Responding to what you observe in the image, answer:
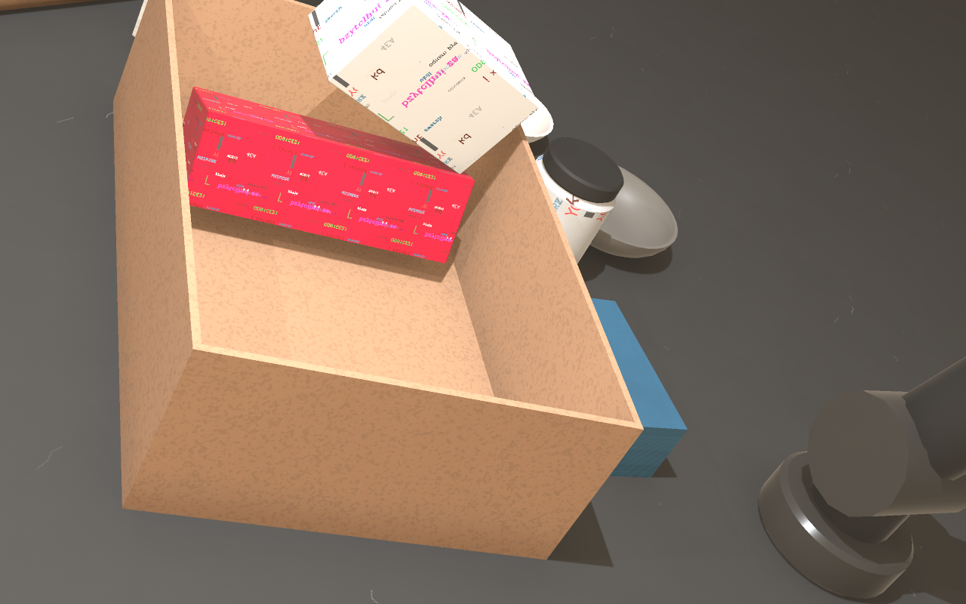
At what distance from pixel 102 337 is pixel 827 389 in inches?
24.32

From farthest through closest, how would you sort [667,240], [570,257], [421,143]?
[667,240]
[421,143]
[570,257]

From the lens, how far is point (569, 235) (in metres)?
0.998

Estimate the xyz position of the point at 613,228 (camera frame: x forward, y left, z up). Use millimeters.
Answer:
(1148, -113, 64)

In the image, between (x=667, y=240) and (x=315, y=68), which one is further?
(x=667, y=240)

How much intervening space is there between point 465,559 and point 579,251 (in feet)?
1.047

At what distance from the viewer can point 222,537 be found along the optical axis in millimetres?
708

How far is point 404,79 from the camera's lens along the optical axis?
860 mm

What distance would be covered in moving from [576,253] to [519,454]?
0.313 m

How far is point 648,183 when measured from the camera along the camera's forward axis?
1.254 metres

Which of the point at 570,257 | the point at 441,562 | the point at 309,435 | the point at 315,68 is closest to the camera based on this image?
the point at 309,435

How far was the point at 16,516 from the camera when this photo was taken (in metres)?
0.660

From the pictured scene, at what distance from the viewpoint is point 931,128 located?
1749mm

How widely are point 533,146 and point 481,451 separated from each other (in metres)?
0.533

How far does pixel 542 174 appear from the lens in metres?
0.991

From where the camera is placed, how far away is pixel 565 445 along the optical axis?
73.6 centimetres

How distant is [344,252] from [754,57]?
868 mm

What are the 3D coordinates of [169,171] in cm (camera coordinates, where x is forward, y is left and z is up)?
(74.8, 17.8, 7.4)

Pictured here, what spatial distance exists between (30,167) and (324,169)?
19.2 centimetres

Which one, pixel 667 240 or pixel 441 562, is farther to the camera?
pixel 667 240

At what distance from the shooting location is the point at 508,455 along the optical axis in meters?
0.731

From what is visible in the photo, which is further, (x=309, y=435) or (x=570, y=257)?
(x=570, y=257)

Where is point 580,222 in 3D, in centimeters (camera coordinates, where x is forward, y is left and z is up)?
(99.1, -7.3, 6.0)
